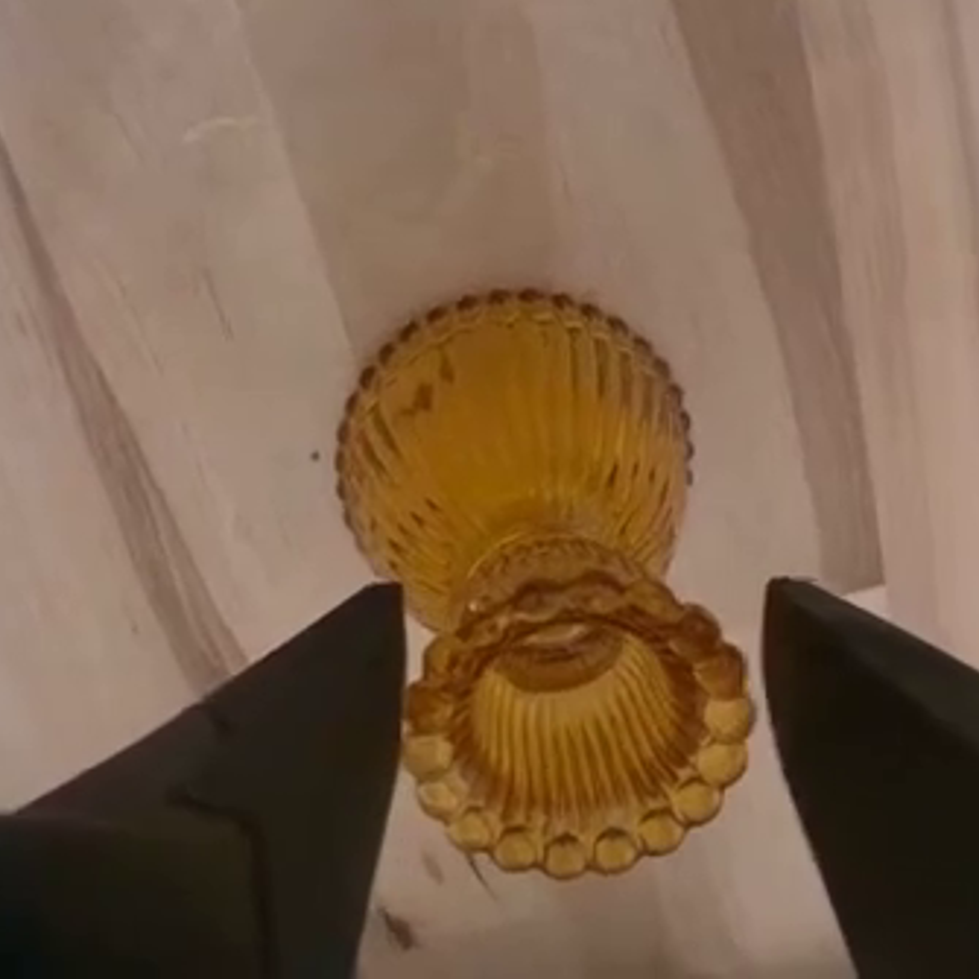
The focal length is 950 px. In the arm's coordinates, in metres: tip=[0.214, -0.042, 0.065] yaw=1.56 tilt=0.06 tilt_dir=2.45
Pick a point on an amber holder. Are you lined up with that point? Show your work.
Amber holder: at (515, 451)
Where the gripper would land: (591, 619)
Offset right in the picture ≈ -0.006 m
Offset up in the picture ≈ 0.006 m
Picture right, in the arm's axes = (cos(yaw), sin(yaw)) = (cos(1.56), sin(1.56)) = (0.011, 1.000)
Picture up, in the arm's axes = (-sin(yaw), cos(yaw)) = (-1.000, 0.011)
Move = offset right · picture right + offset up · picture up = -0.006 · (0.011, 1.000) + 0.006 · (-1.000, 0.011) = (-0.006, -0.006) m
Goal = tip + move = (0.214, -0.042) + (-0.006, -0.006) = (0.208, -0.048) m
Length of the move = √((-0.006)² + (-0.006)²) = 0.008 m
Lined up (within 0.02 m)? 0.008 < 0.02, so yes
